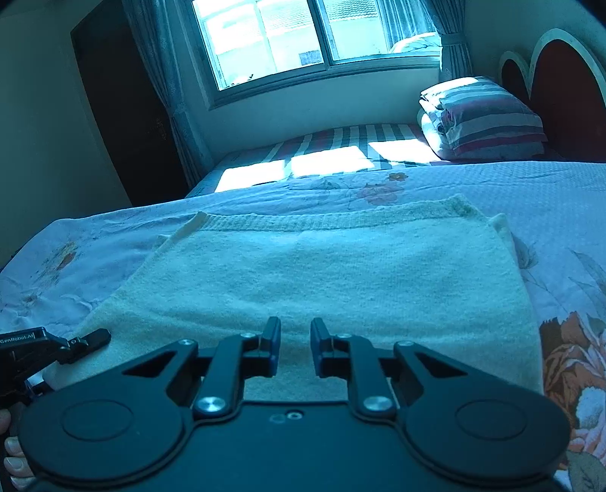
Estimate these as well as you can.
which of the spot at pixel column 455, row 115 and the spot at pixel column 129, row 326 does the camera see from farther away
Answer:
My answer is the spot at pixel column 455, row 115.
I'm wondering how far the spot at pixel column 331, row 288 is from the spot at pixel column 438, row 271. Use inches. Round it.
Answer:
I get 3 inches.
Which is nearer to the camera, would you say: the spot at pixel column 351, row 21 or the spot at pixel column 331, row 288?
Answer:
That's the spot at pixel column 331, row 288.
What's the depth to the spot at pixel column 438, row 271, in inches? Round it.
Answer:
It's roughly 8 inches from the lens.
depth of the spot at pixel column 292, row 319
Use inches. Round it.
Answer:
Depth: 8 inches.
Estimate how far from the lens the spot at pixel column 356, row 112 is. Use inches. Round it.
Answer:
Looks like 62 inches.
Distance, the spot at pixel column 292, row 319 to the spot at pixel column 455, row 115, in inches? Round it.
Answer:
Straight line: 44 inches.
